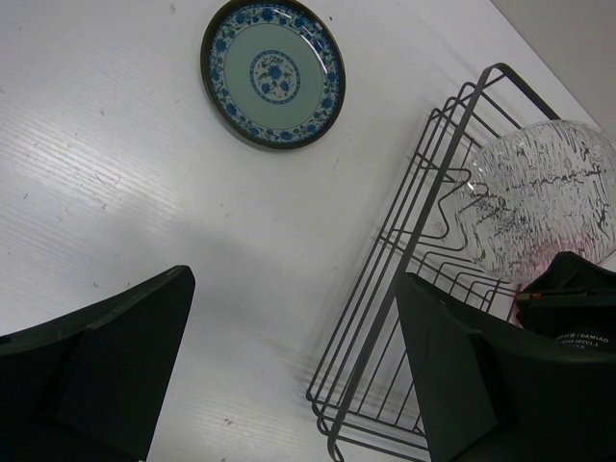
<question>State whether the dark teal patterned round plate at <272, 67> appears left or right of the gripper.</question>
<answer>Looks like left.</answer>
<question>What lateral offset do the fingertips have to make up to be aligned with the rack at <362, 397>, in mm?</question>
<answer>It comes to 71 mm to the right.</answer>
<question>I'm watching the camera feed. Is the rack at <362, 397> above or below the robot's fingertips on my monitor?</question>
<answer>The rack at <362, 397> appears below the robot's fingertips in the camera image.</answer>
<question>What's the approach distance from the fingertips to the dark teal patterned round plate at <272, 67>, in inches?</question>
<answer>Estimated 11.4 in.</answer>
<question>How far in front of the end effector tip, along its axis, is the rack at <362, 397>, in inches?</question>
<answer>2.2 in from the fingertips.</answer>
